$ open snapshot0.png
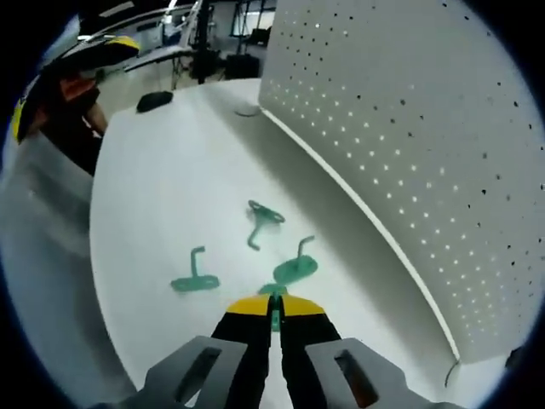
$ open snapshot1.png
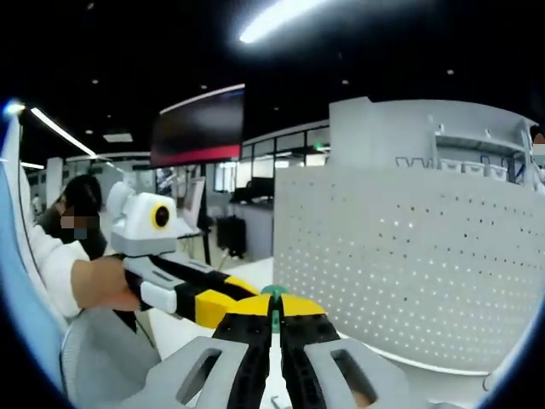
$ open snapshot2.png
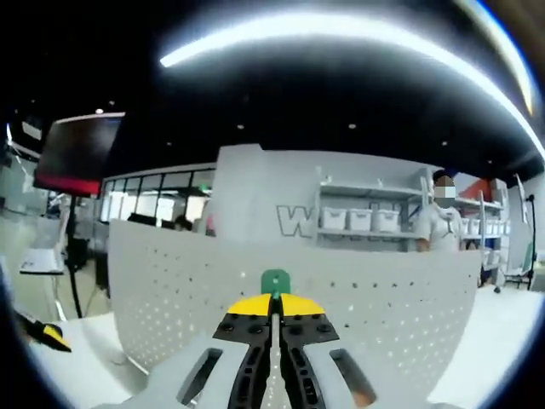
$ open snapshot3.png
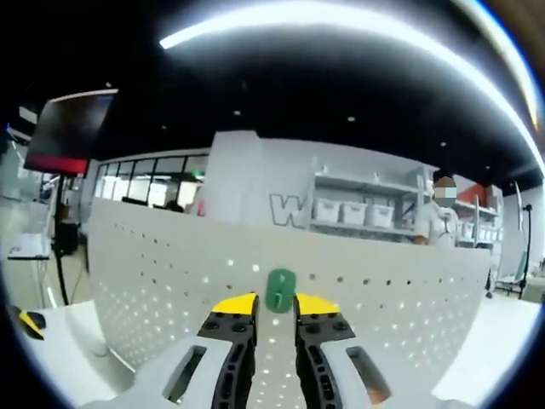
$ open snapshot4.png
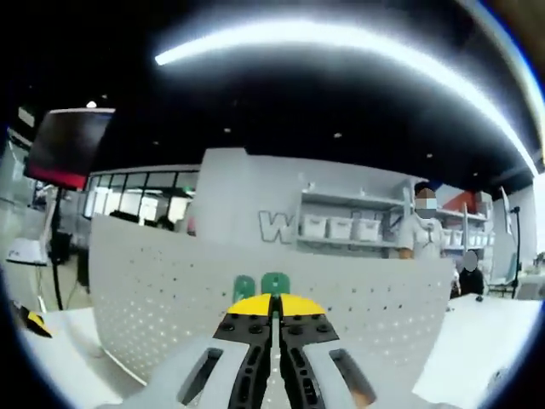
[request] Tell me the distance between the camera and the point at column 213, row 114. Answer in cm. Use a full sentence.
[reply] Measured from the camera, the point at column 213, row 114 is 231.6 cm away.
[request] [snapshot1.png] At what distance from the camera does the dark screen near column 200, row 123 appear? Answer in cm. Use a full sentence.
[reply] From the lens, the dark screen near column 200, row 123 is about 69.5 cm away.
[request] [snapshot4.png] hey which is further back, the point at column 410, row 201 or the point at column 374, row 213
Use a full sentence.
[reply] Between the point at column 410, row 201 and the point at column 374, row 213, the one lying at greater depth is the point at column 374, row 213.
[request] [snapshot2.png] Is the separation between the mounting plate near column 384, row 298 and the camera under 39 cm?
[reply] Yes
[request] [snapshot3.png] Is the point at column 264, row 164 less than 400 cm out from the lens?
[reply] Yes
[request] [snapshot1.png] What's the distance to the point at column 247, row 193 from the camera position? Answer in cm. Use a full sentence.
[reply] The z-distance from the camera to the point at column 247, row 193 is 287.9 cm.
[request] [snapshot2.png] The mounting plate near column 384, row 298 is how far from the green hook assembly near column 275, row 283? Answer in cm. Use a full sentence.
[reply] The green hook assembly near column 275, row 283 and the mounting plate near column 384, row 298 are 13.4 cm apart.
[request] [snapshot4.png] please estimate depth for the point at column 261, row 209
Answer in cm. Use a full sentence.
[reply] The point at column 261, row 209 has a depth from the camera of 274.4 cm.
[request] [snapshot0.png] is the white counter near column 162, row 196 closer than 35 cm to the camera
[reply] Yes
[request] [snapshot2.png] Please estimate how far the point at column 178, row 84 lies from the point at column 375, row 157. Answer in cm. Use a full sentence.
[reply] The distance separating the point at column 178, row 84 and the point at column 375, row 157 is roughly 324.1 cm.
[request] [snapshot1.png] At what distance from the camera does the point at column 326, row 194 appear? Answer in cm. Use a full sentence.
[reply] From the lens, the point at column 326, row 194 is about 34.1 cm away.
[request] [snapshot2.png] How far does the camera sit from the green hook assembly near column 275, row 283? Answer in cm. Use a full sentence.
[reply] Relative to the camera, the green hook assembly near column 275, row 283 sits at a depth of 14.2 cm.
